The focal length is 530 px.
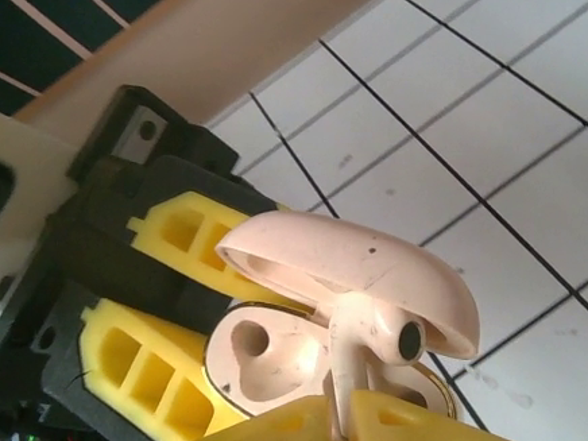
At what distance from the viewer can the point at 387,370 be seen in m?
0.094

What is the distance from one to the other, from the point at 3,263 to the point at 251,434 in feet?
0.358

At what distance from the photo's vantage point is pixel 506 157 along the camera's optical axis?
415 mm

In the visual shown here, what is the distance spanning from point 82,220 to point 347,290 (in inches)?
3.38

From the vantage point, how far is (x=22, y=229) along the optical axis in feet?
0.503

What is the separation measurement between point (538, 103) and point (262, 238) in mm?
401

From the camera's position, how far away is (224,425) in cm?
11.4

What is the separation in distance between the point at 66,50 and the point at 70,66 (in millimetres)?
19

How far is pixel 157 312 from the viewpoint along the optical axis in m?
0.155

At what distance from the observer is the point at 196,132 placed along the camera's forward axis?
17.6 centimetres

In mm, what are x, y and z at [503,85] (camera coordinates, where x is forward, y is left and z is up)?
(454, -183, 118)

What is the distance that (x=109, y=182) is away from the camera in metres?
0.144

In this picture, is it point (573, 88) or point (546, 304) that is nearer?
point (546, 304)

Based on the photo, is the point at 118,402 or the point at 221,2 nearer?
the point at 118,402

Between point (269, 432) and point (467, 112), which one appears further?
point (467, 112)

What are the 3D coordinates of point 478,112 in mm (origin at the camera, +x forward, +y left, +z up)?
(451, -159, 93)

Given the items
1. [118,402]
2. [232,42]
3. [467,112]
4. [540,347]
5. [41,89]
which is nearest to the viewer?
[118,402]

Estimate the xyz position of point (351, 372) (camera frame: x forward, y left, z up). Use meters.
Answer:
(0.094, -0.010, -0.027)

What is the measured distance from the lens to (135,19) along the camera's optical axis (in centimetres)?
60.2

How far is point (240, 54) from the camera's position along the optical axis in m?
0.670

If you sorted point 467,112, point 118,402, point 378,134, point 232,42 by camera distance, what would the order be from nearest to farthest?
point 118,402, point 467,112, point 378,134, point 232,42

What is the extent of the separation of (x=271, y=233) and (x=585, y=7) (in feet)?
1.595

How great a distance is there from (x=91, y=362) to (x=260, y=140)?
1.500 ft
